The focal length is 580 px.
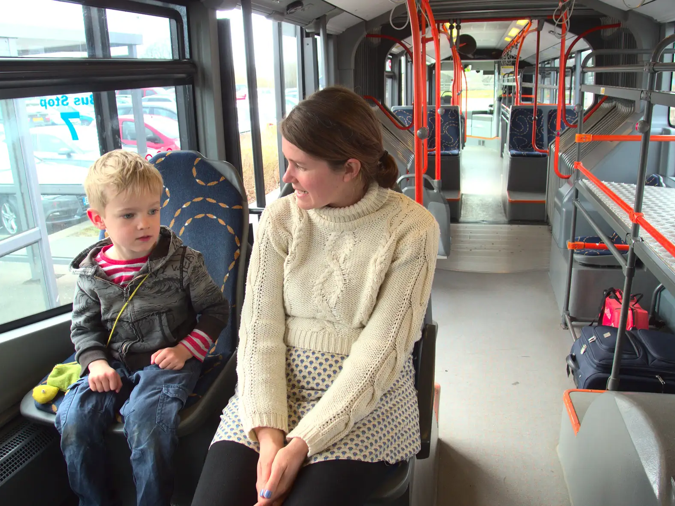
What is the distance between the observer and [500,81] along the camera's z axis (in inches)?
586

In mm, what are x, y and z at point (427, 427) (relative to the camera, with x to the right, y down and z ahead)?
(253, 492, 1629)

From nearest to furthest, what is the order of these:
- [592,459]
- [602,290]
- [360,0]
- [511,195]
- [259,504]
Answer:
1. [259,504]
2. [592,459]
3. [602,290]
4. [360,0]
5. [511,195]

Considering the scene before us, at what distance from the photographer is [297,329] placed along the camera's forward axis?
5.29 ft

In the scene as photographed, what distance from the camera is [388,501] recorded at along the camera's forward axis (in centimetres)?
138

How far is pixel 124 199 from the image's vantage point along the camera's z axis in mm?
1660

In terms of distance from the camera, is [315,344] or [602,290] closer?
[315,344]

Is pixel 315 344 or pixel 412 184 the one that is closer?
pixel 315 344

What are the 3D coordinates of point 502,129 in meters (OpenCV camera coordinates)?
(3.25, -2.42, 11.36)

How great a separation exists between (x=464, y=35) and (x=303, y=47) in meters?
4.51

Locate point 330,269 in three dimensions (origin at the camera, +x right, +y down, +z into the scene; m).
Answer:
(-0.02, 0.05, 1.59)

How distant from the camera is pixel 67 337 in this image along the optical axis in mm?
2070

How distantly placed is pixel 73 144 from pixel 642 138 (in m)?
2.19

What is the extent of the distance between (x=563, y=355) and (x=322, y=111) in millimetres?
2688

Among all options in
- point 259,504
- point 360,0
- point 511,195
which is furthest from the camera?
point 511,195

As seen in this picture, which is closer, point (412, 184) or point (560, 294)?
point (560, 294)

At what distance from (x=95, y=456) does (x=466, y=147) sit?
15.2 meters

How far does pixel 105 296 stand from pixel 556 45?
996 cm

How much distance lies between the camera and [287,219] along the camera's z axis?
1683 mm

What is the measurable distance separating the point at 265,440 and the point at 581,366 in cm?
204

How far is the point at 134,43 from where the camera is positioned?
239 cm

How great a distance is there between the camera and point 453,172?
281 inches

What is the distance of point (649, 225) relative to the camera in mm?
2219
